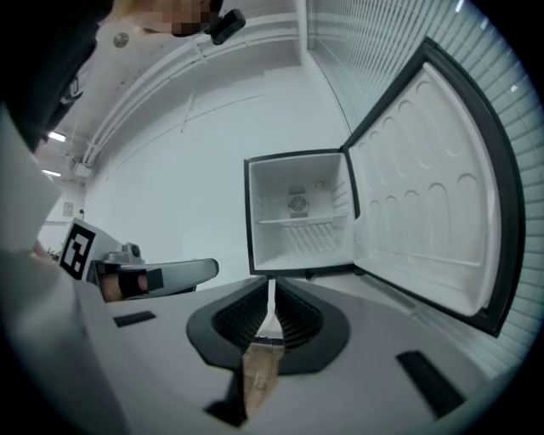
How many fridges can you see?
There is one fridge in view.
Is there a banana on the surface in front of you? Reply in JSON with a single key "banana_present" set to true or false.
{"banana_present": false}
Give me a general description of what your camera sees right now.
A wide fisheye view shows a white room with a small dark-edged fridge standing open, its white door swung out to the right. In the foreground, black gripper fingers hold a brush-like object with a wooden handle. On the left, a second grey gripper-like device carries a black-and-white square marker, and part of a person is visible at the top.
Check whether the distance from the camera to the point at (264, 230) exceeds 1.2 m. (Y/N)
N.
